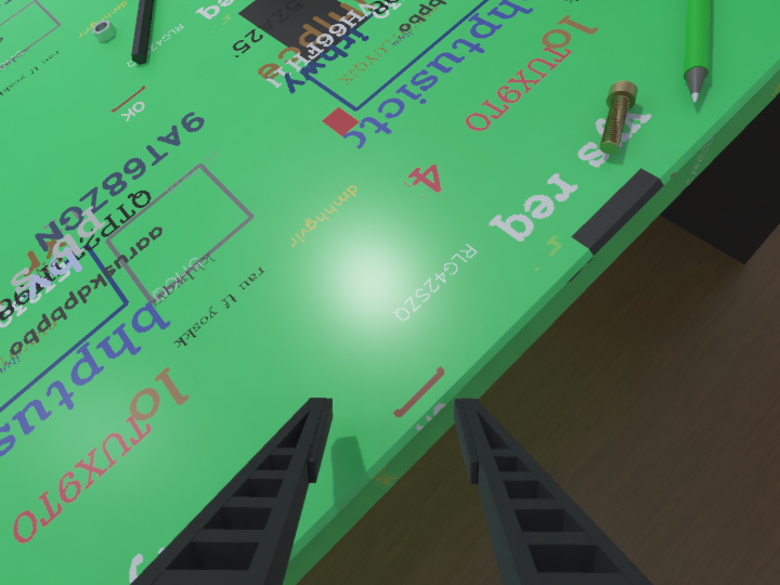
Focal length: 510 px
Is the nut at (104, 30) leftwards compared to the claw? (yes/no)
yes

Along the gripper's pointing direction, how far is the fingertip plane from the hex key at (142, 31)?
14.6 centimetres

What lateral correction lines the TCP up with the hex key at (142, 31)?
left by 12.7 centimetres

Work out how much the end effector should move sideways and vertically to point at the bolt at (618, 114).
right by 7.5 centimetres, then up by 8.3 centimetres

From the wrist camera view, is the surface at (520, 119) on the gripper's left side? (yes/no)
no

